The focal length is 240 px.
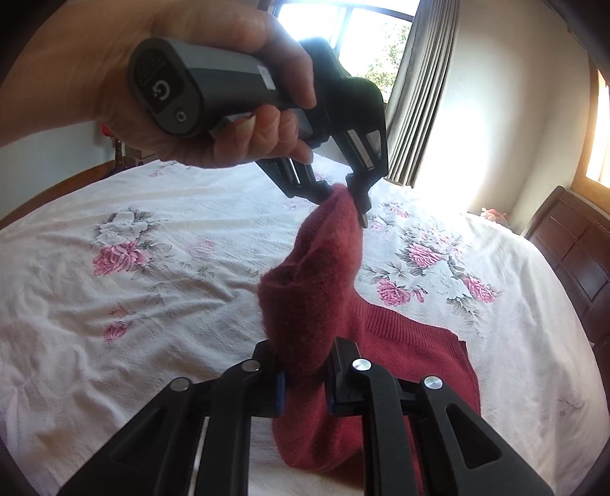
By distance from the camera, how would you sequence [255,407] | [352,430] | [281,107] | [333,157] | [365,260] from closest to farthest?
[255,407] < [281,107] < [352,430] < [365,260] < [333,157]

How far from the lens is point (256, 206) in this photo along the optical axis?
67.4 cm

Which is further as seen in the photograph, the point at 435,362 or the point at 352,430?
the point at 435,362

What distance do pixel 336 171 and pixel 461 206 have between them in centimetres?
111.4

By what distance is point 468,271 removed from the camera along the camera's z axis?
61.9cm

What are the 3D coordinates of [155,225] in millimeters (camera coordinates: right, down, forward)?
(-351, -83, 463)

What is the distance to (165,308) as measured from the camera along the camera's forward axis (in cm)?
30.9

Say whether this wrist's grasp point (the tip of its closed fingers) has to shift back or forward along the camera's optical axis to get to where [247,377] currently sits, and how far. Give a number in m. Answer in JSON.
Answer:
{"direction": "back", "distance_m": 0.053}

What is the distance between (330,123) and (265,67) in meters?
0.076

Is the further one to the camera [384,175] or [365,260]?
[365,260]

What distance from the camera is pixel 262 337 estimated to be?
330 millimetres

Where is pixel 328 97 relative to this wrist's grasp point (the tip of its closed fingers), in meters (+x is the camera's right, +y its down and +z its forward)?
(0.015, -0.149, 0.004)

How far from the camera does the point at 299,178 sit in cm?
21.1

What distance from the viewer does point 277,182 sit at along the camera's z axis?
216 mm

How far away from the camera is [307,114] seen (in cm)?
13.8

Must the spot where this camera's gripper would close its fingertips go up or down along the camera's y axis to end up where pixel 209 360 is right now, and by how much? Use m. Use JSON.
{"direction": "down", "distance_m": 0.092}

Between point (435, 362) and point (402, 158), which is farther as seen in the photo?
point (402, 158)

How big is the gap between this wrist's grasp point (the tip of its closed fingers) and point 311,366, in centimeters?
3.1

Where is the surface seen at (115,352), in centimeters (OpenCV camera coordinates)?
(-25.3, 12.2, 21.7)

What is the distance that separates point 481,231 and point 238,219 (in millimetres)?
1092

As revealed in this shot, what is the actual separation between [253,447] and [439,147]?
1.843 meters

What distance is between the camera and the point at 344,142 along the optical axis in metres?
0.170

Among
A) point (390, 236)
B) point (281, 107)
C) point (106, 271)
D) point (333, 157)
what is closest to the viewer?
point (281, 107)

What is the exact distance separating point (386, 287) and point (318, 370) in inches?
16.88

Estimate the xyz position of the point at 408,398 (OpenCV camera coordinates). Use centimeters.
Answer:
(3.7, 5.0, 6.8)

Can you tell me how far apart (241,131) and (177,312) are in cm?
31.6

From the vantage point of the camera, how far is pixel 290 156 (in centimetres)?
14.6
